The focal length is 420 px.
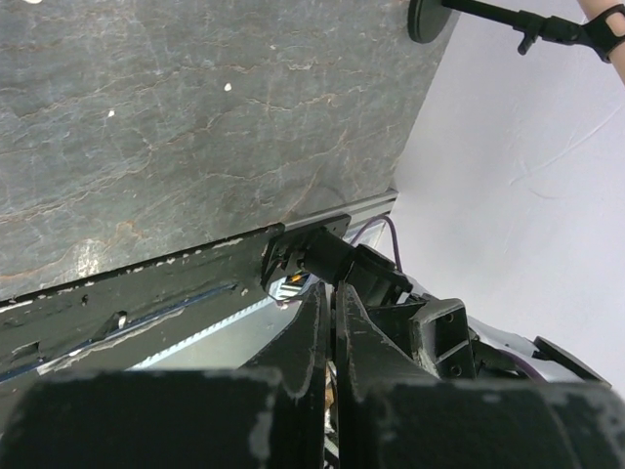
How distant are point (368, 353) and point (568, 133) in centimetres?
72.6

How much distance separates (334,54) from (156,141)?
8.53 inches

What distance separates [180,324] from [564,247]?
626 mm

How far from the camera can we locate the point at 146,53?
26.8 centimetres

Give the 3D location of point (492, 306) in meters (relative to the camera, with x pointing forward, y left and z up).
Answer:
(0.781, -0.344, -0.137)

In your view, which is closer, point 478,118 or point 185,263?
point 185,263

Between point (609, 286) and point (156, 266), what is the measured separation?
0.699m

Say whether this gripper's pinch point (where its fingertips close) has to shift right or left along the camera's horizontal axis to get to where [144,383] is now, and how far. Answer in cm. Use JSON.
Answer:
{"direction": "left", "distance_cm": 2.0}

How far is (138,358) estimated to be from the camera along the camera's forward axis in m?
0.410

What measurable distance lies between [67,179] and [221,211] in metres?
0.156

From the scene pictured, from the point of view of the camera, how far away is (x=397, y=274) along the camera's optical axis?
51.5cm

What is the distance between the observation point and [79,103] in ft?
0.821

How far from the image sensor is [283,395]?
4.0 cm

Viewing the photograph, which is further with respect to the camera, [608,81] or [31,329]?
[608,81]

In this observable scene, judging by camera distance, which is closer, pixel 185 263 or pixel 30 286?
pixel 30 286

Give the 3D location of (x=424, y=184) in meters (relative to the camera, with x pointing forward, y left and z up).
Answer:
(0.803, -0.217, 0.097)

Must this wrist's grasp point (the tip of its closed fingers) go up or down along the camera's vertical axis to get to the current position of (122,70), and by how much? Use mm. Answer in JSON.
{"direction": "up", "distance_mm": 119}

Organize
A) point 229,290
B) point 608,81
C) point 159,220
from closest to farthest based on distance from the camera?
point 159,220 < point 229,290 < point 608,81

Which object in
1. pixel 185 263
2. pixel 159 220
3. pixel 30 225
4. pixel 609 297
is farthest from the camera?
pixel 609 297

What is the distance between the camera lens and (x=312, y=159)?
0.503 metres

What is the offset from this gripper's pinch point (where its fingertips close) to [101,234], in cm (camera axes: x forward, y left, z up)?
(16.0, 15.8, 2.0)

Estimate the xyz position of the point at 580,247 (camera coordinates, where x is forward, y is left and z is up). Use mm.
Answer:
(679, -452, -22)

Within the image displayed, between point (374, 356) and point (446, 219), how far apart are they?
75.7 centimetres

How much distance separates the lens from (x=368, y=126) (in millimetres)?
583

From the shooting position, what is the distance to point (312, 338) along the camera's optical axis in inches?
3.60

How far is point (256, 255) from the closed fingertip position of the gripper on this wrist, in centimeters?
36.0

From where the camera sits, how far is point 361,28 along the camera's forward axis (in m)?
0.449
